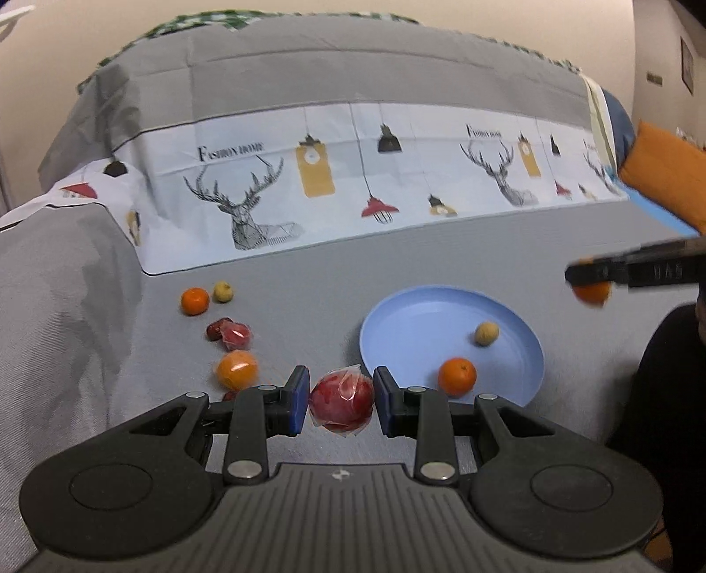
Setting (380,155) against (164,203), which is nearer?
(164,203)

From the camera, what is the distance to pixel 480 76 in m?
0.680

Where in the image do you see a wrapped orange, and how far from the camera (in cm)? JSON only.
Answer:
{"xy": [237, 369], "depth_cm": 28.7}

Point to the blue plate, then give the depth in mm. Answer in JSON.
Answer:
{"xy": [415, 318], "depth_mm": 381}

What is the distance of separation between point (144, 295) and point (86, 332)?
18.2 centimetres

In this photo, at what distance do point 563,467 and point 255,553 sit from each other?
0.064 meters

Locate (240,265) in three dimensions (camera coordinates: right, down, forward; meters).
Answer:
(-0.159, -0.047, 0.489)

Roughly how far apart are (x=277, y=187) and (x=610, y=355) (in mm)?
610

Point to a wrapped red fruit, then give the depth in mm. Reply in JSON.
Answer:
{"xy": [237, 334], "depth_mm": 338}

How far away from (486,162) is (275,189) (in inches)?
20.52

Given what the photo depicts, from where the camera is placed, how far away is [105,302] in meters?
0.301

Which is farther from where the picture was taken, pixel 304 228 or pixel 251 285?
pixel 304 228

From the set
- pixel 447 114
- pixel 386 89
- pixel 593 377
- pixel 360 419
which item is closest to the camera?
pixel 360 419

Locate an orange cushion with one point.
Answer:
(666,172)

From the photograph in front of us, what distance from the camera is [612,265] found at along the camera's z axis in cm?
16.7

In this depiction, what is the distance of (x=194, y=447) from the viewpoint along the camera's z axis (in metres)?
0.072

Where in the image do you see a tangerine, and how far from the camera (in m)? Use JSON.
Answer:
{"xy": [194, 301], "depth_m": 0.384}

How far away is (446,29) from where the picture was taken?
25.20 inches

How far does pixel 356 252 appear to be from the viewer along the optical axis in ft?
1.694

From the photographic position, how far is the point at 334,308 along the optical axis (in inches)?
16.06

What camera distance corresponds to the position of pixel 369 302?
417 mm

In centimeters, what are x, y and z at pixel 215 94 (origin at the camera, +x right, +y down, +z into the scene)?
(-24.5, -38.6, 51.1)

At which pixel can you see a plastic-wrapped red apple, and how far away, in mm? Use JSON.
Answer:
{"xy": [342, 404], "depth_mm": 128}
